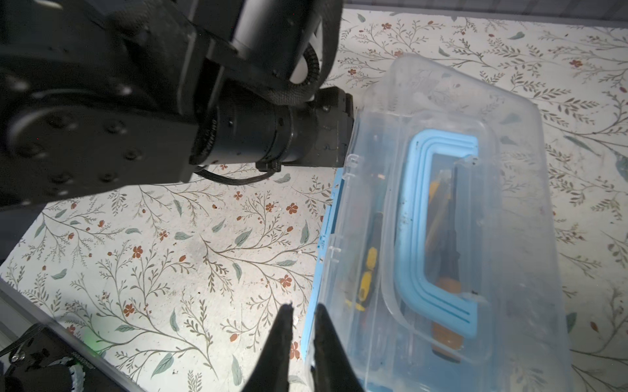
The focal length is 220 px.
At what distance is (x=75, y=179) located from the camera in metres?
0.086

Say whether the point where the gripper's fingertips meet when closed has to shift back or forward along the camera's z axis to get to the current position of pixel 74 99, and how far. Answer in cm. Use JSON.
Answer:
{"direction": "back", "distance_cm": 2.1}

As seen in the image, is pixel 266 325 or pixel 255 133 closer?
pixel 255 133

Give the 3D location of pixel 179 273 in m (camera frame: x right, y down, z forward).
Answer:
(-0.182, 0.115, 0.326)

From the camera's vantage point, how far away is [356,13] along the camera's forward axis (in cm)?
46.5

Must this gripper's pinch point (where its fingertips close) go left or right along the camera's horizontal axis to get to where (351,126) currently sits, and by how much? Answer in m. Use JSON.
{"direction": "right", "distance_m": 0.047}

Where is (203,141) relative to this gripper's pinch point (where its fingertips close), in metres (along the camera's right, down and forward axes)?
(-0.054, -0.076, 0.028)

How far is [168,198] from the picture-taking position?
1.238 feet

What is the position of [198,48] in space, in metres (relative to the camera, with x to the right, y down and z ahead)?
(-0.044, -0.057, 0.093)

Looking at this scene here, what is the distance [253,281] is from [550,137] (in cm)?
45.5

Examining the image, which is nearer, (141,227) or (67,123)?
(67,123)

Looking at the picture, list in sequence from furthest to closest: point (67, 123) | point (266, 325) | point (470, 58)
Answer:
point (470, 58) > point (266, 325) > point (67, 123)

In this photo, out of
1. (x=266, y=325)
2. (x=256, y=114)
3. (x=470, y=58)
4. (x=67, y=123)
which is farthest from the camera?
(x=470, y=58)

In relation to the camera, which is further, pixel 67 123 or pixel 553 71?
pixel 553 71

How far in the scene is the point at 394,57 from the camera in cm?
40.6

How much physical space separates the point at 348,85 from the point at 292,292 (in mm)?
340

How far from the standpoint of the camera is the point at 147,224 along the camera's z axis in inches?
14.40

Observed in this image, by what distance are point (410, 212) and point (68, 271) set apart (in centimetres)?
51.4

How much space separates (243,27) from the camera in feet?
0.337

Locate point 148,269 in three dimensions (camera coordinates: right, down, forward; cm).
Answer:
(-23.5, 11.3, 33.6)

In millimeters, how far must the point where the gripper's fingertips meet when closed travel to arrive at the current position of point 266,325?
222

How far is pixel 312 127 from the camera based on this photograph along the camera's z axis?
0.630ft

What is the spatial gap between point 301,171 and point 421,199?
0.711 feet

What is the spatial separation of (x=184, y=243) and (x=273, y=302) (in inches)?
6.52

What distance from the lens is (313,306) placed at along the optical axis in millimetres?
219

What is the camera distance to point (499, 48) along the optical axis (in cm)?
37.3
